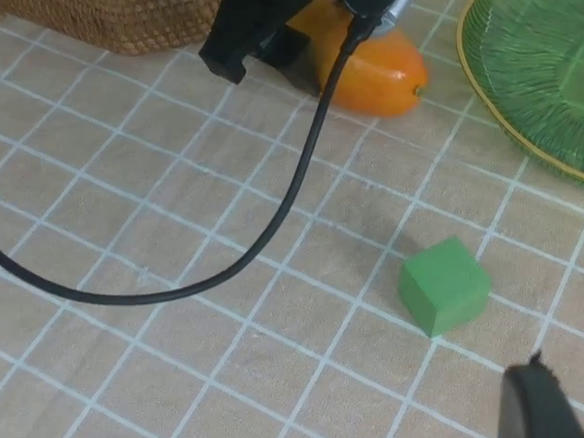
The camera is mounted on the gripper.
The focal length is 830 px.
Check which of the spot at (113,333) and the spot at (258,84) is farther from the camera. spot at (258,84)
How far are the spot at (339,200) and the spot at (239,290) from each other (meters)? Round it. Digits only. 0.09
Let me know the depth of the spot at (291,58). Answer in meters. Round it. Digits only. 0.47
